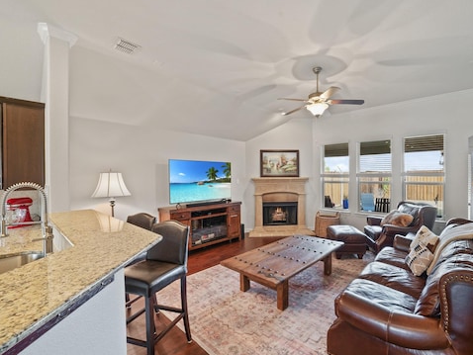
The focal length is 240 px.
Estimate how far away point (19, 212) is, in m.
2.281
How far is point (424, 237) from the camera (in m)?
2.489
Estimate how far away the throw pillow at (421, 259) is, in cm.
234.4
